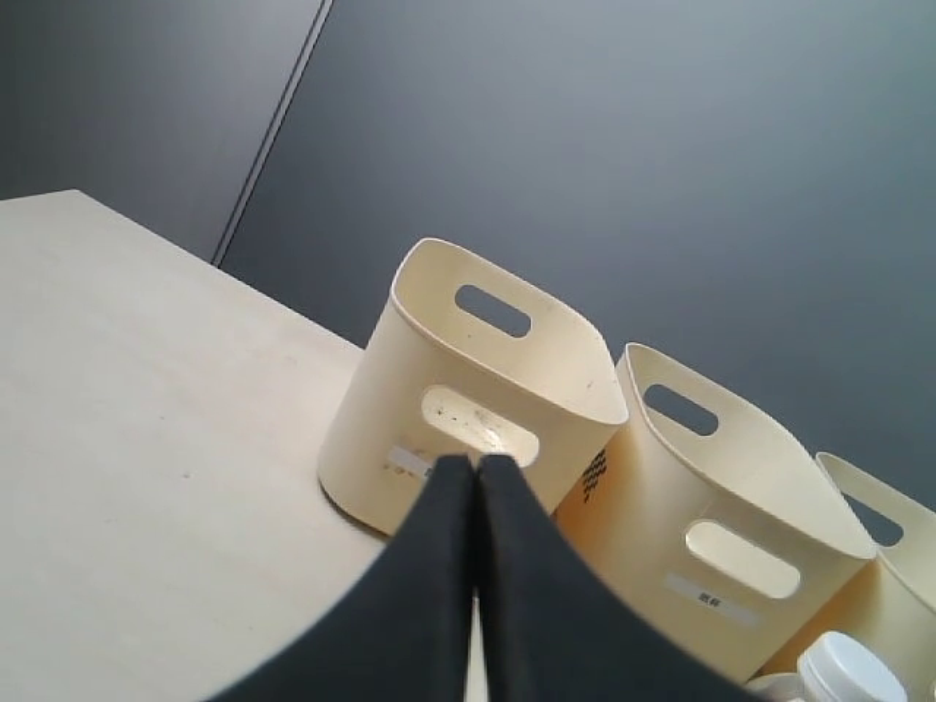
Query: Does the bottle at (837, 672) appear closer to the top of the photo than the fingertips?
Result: no
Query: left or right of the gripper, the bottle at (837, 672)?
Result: right
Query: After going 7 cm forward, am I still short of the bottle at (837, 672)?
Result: yes
